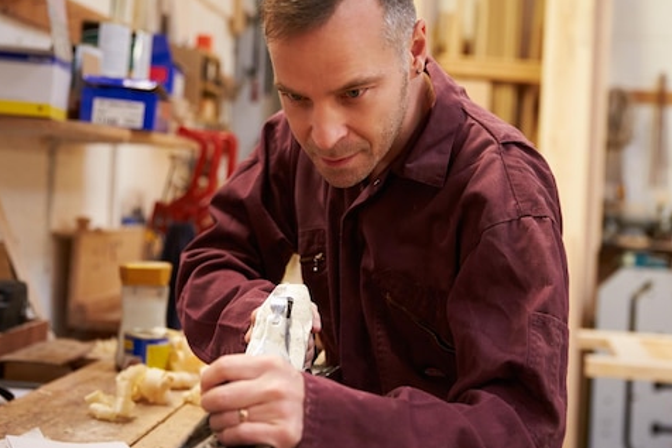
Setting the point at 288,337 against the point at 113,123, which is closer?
the point at 288,337

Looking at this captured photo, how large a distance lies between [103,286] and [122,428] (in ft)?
5.42

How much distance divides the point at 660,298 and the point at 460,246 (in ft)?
13.0

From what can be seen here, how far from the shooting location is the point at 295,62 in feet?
3.77

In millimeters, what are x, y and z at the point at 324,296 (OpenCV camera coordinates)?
(-22, 135, 1541)

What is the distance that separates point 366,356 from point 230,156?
250 cm

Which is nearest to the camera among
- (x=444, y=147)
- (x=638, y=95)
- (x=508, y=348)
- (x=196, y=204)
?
(x=508, y=348)

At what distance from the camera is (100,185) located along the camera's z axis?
139 inches

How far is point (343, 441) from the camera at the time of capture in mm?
930

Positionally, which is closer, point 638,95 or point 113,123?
point 113,123

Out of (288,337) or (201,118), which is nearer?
(288,337)

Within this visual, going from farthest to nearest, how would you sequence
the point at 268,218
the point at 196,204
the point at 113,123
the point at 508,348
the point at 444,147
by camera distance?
the point at 196,204
the point at 113,123
the point at 268,218
the point at 444,147
the point at 508,348

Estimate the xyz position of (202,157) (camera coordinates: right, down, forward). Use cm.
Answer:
(-54, -27, 335)

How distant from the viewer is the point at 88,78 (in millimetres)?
2524

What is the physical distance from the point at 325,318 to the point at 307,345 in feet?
1.32

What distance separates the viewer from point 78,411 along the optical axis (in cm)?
175

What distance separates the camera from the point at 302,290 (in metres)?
1.15

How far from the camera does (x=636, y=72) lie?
17.8 feet

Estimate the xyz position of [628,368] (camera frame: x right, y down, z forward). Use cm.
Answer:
(101, 50, 283)

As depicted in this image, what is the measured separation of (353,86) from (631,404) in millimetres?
4237

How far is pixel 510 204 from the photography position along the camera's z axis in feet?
3.83

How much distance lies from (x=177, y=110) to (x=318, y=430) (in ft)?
8.82

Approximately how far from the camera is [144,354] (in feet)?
6.95
